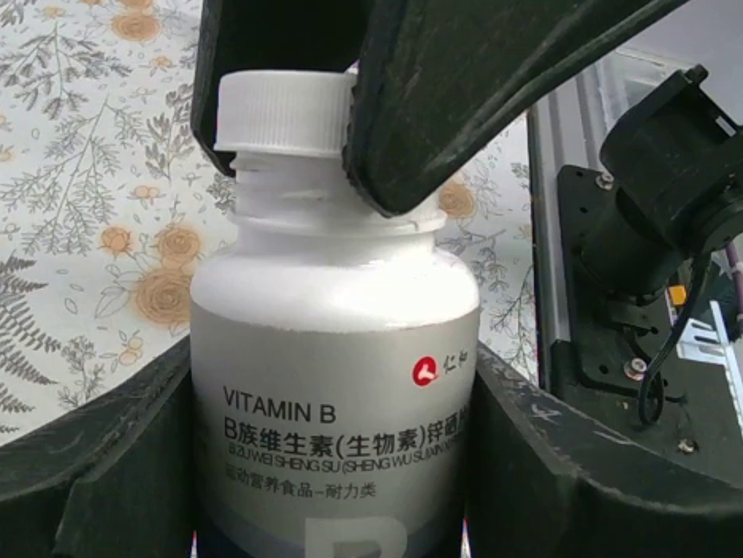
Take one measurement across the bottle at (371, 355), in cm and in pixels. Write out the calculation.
Real span ≈ 4.5 cm
Endpoints: (192, 355), (474, 355)
Apparent span = 474 - 192 = 282 px
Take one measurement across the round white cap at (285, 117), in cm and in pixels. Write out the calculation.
Real span ≈ 1.1 cm
Endpoints: (283, 153), (288, 72)
Apparent span = √((288 - 283)² + (153 - 72)²) = 81 px
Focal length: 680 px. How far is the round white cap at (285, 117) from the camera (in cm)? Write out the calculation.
Depth = focal length · real span / apparent span = 680 · 1.1 / 81 = 9.2 cm
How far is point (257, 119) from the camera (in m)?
0.099
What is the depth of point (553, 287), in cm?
46.8
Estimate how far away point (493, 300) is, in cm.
46.1
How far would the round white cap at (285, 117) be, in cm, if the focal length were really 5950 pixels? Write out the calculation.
Depth = focal length · real span / apparent span = 5950 · 1.1 / 81 = 80.8 cm
